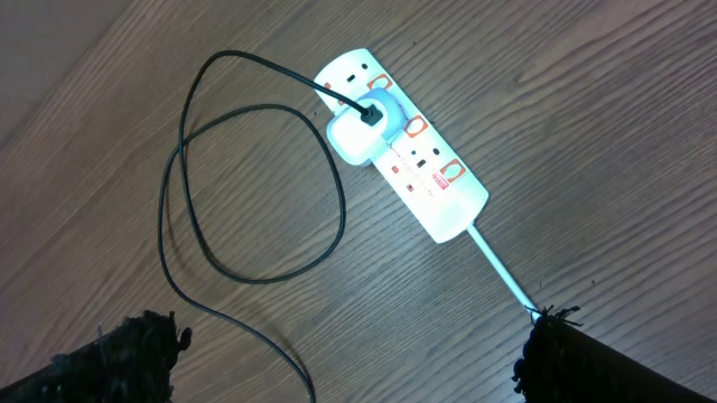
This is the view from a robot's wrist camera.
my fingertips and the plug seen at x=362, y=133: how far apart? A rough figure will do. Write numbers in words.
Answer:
twenty-four centimetres
